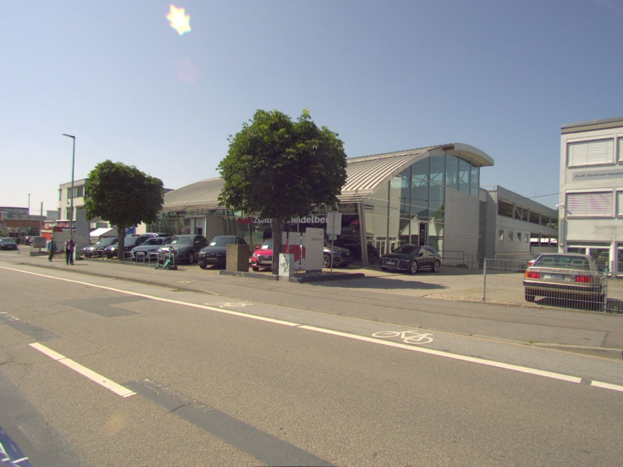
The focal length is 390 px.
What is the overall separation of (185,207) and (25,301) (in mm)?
24595

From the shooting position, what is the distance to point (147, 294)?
11.7 metres

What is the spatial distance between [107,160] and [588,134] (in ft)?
95.4

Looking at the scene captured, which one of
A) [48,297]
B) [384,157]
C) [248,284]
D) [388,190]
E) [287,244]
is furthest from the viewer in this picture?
[384,157]

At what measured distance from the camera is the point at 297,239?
1824 cm

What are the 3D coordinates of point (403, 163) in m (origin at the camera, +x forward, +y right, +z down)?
(24.28, 5.70, -4.22)

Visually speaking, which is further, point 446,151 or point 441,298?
point 446,151

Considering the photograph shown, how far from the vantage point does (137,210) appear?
24.5 meters

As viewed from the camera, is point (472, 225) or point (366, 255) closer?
point (366, 255)

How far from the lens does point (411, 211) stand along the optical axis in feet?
89.0

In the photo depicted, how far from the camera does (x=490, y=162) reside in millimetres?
38361

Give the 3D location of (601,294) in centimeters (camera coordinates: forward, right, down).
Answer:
(934, 675, 138)

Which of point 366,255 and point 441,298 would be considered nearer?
point 441,298

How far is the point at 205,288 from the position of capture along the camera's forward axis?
1300 cm

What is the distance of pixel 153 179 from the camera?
25.5 metres

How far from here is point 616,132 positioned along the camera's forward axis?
75.4ft

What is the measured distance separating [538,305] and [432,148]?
65.0ft

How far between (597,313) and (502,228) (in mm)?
38466

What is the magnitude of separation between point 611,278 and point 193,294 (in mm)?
10880

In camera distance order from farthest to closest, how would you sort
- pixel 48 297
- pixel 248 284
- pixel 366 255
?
pixel 366 255, pixel 248 284, pixel 48 297

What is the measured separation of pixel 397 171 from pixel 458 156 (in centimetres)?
1560

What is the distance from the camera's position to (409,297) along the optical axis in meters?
11.0

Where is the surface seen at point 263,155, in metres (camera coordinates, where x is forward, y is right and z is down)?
(14.13, -1.74, -2.77)
